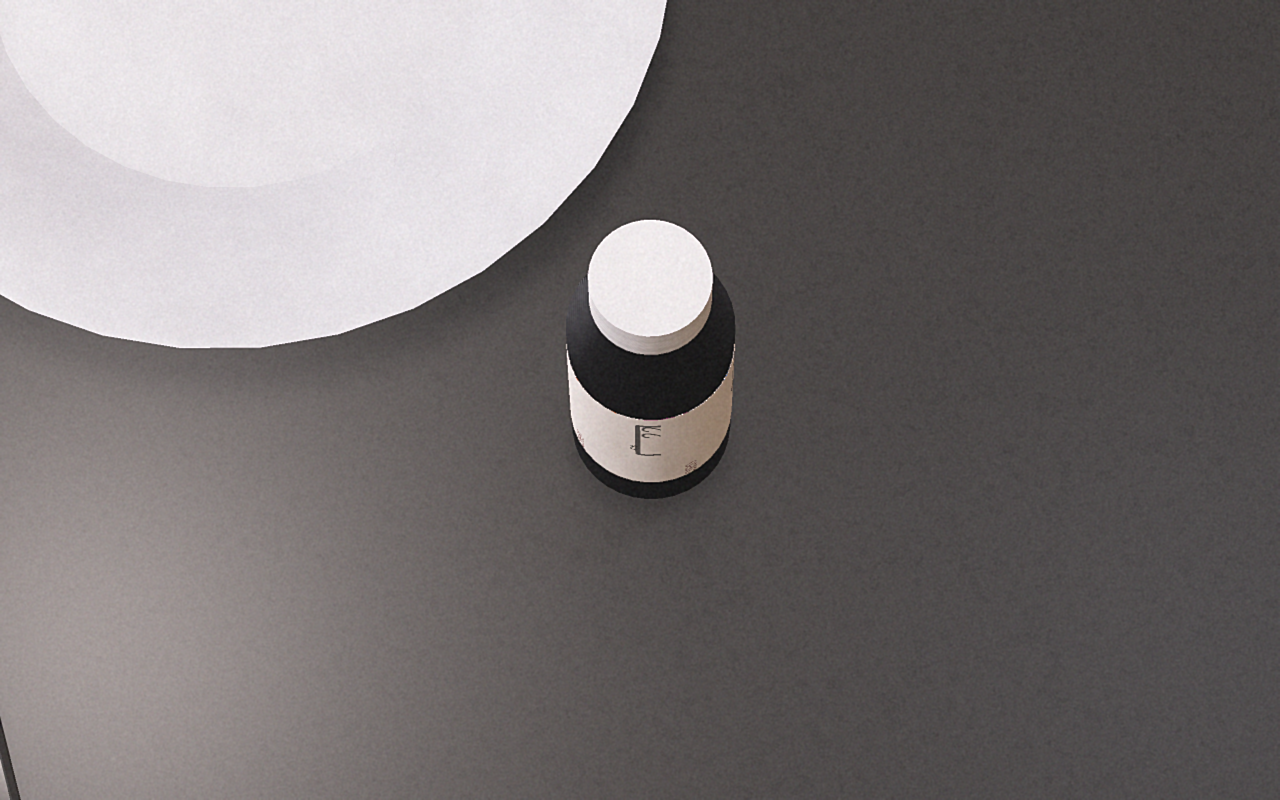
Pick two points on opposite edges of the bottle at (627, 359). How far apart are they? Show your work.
Real size ~ 4.1 cm
Edge pixels: (567, 359), (733, 359)
Size in the image = 733 - 567 = 166 px
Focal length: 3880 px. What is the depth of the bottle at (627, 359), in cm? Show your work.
Depth = focal length * real size / size in the image = 3880 * 4.1 / 166 = 95.8 cm
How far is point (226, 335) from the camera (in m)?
1.028
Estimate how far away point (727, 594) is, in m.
1.022
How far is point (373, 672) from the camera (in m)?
1.015
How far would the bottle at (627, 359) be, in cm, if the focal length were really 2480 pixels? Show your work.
Depth = focal length * real size / size in the image = 2480 * 4.1 / 166 = 61.3 cm
